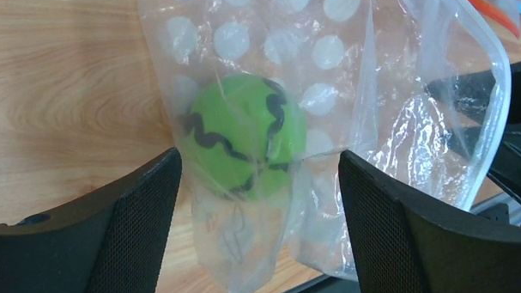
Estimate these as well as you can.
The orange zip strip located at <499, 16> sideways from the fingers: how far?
It comes to 272 mm to the right.

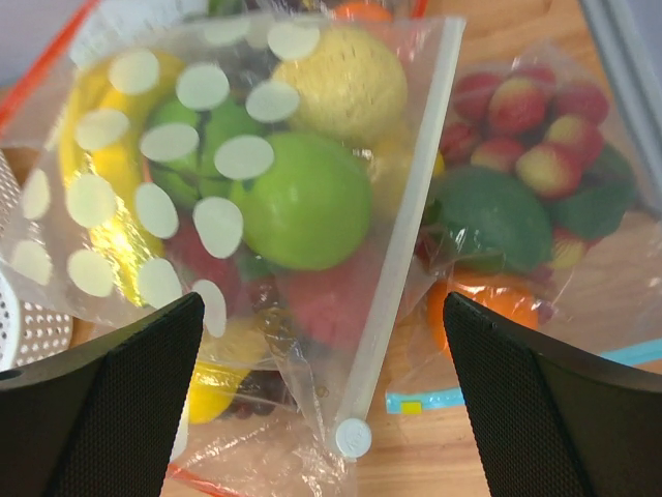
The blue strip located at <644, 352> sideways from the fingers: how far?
It comes to 221 mm to the right.

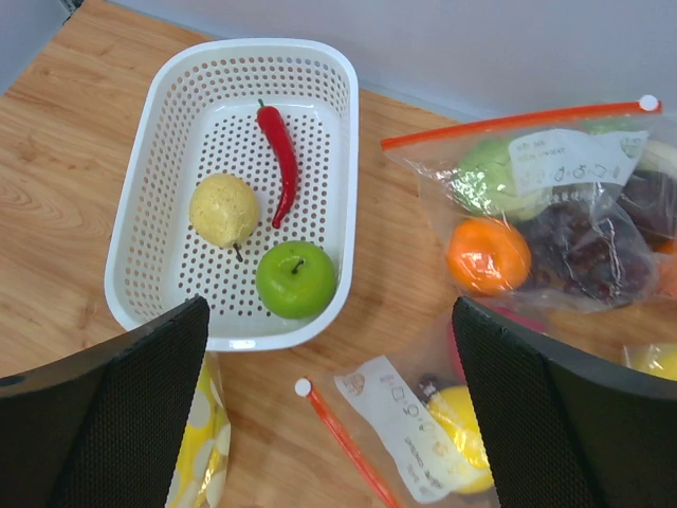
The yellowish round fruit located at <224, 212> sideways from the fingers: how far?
It comes to 112 mm to the left.

